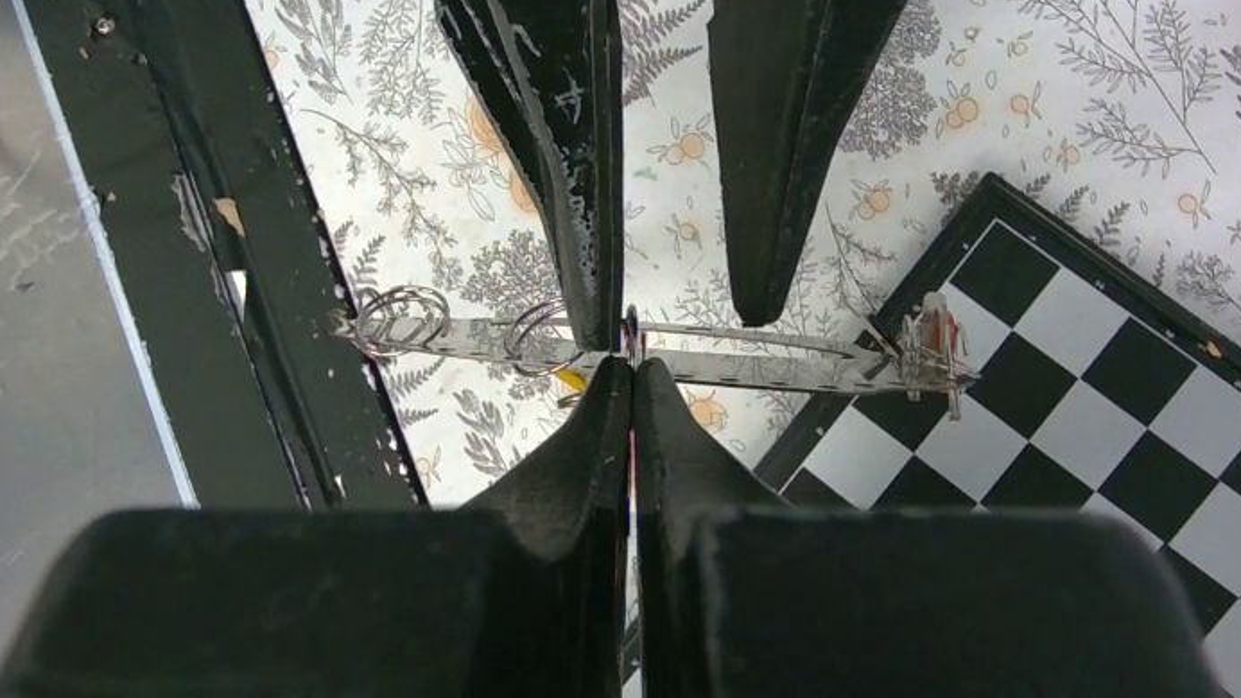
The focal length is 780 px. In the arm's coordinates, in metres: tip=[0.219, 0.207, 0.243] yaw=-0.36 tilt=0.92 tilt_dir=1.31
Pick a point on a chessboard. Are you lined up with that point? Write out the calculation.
Chessboard: at (1130, 420)
Spot straight below the gripper: (708, 331)
Offset right in the image: about 0.186 m
Offset up in the image: about -0.039 m
Image right, in the arm's axes = (cos(yaw), sin(yaw)) = (cos(-0.36), sin(-0.36)) = (0.936, -0.352)
Image up, in the arm's axes = (-sin(yaw), cos(yaw)) = (0.352, 0.936)
Move = offset right * image right + offset up * image up = 0.186 * (0.936, -0.352) + (-0.039) * (0.352, 0.936) = (0.160, -0.102) m
New position = tip + move = (0.219, 0.207) + (0.160, -0.102) = (0.379, 0.105) m
Distance to move = sqrt(0.160^2 + (-0.102)^2) = 0.190 m
Lined up (within 0.02 m)? 0.190 >= 0.02, so no
